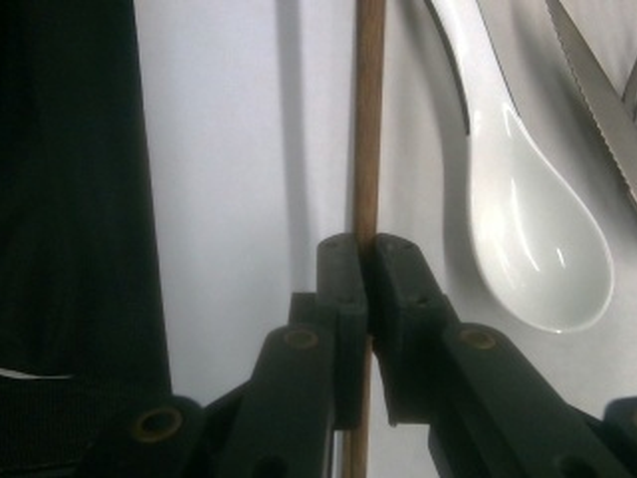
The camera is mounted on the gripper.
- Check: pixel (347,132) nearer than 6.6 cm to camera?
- Nope
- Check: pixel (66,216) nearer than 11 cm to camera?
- Nope
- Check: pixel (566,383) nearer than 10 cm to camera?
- Nope
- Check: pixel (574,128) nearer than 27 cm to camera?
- Yep
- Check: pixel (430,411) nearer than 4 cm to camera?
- Nope
